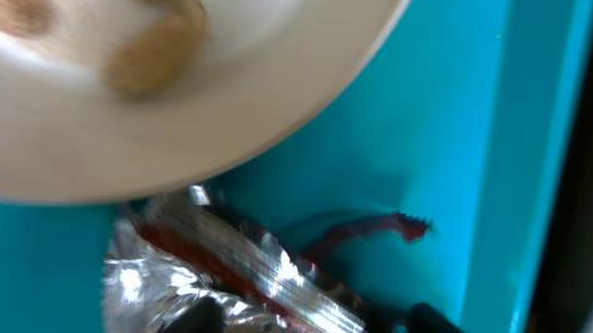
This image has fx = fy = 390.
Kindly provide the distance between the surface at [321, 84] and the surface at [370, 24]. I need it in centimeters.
~1.5 cm
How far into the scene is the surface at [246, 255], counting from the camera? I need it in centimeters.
~10.8 cm
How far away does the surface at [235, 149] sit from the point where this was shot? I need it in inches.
~2.8 in
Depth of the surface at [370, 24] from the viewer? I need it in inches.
~2.9 in
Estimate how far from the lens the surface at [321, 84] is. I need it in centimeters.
~7.5 cm
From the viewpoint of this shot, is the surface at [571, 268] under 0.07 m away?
No
